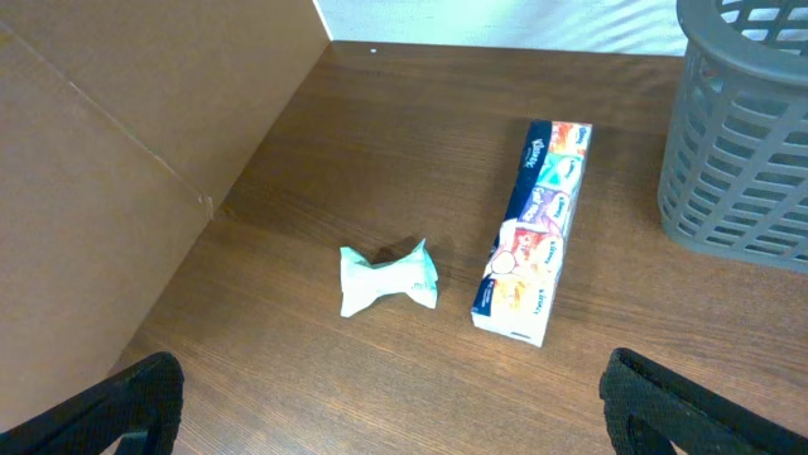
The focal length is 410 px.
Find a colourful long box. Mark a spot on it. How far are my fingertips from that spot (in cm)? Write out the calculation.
Where the fingertips would meet: pixel (401, 374), depth ≈ 9.5 cm
Colourful long box: pixel (511, 307), depth ≈ 40.6 cm
Forward = object depth - fingertip depth = 40.6 - 9.5 = 31.1 cm
Right of the fingertips ≈ 10.6 cm
Down from the fingertips ≈ 4.4 cm
Total distance = √(forward² + right² + down²) = √(31.1² + 10.6² + 4.4²) = 33.2 cm
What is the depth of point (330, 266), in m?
0.55
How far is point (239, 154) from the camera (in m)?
0.68
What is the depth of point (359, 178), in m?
0.62
